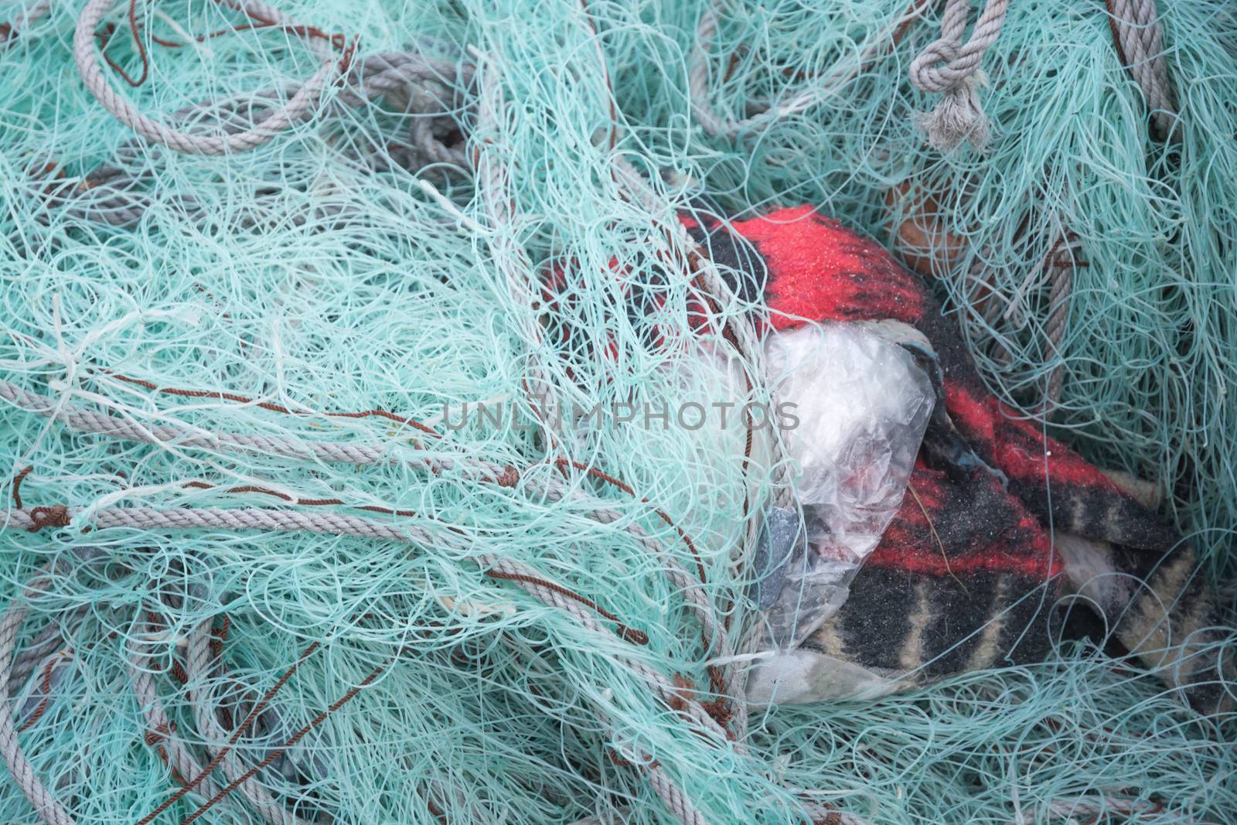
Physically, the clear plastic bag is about 0.220 m in length.
